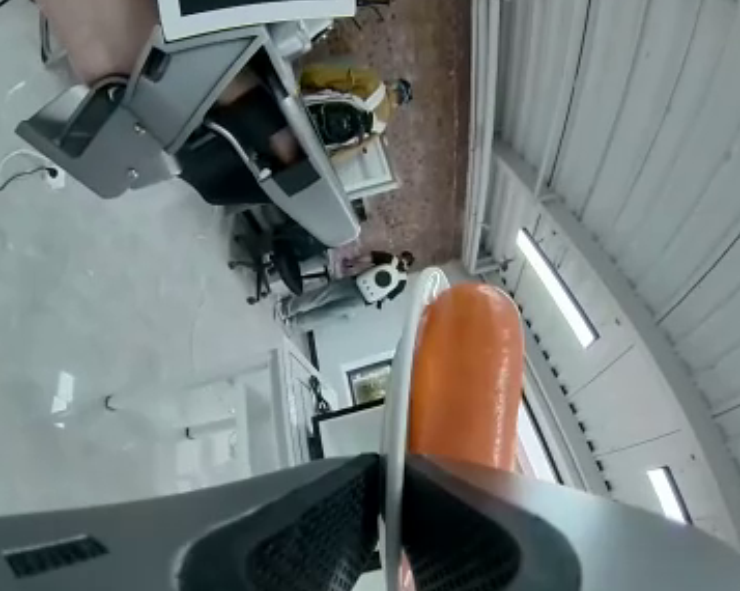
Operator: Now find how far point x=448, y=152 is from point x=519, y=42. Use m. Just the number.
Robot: 1.34
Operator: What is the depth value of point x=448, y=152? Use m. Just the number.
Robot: 3.24
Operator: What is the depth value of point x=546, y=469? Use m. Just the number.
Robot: 3.17
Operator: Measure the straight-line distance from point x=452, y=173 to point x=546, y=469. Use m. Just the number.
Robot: 3.75
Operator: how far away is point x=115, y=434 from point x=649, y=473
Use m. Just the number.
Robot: 2.99
